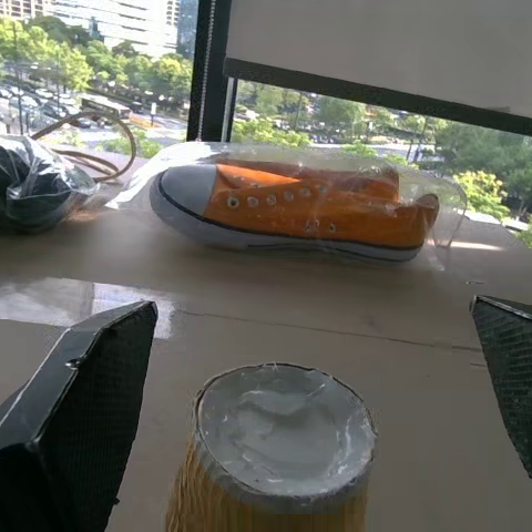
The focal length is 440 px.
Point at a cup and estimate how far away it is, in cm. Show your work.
Pixel: (282, 443)
Endpoints: (187, 447), (375, 447)
Span in the image = 375 - 187 = 188 px
Real span ≈ 4.9 cm
Distance from the camera = focal length × real span / span in the image = 440 × 4.9 / 188 = 11.5 cm
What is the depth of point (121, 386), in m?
0.080
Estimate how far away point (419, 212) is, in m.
0.387
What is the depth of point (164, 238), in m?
0.389
